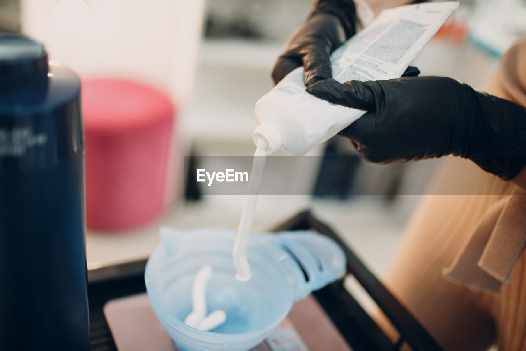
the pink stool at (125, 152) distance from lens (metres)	1.44
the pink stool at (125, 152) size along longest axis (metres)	0.40
